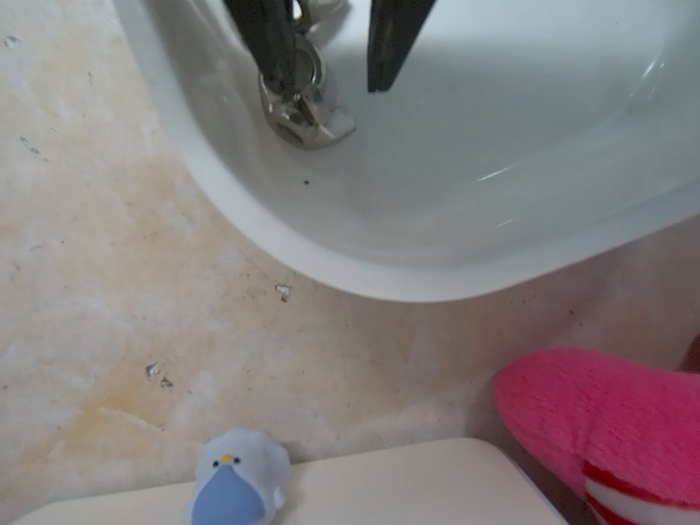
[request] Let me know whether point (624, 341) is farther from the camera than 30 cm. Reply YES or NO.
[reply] NO
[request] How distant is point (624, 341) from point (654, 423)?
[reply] 6.0 cm
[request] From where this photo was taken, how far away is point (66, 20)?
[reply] 11.7 cm
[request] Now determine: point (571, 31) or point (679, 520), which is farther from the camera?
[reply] point (571, 31)
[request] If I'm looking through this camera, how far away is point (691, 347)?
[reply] 14.5 cm
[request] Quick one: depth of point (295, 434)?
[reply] 13.1 cm
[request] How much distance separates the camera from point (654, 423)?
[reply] 9.0 cm
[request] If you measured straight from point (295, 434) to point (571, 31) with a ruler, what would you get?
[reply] 16.1 cm
